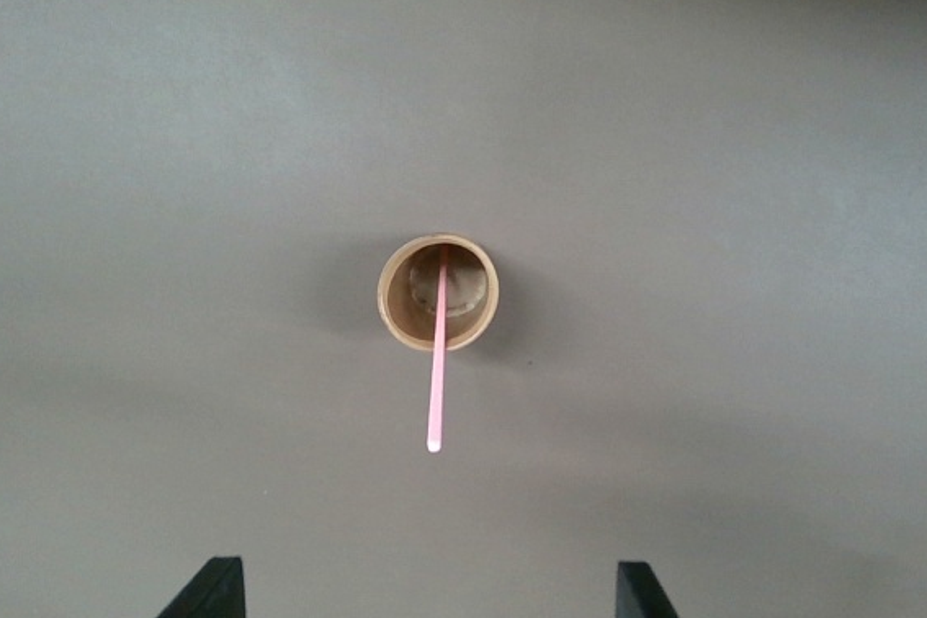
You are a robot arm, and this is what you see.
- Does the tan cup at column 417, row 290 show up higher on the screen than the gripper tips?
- Yes
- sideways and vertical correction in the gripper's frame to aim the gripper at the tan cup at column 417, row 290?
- Left by 3.7 centimeters / up by 6.3 centimeters
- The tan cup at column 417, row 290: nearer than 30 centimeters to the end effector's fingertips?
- No
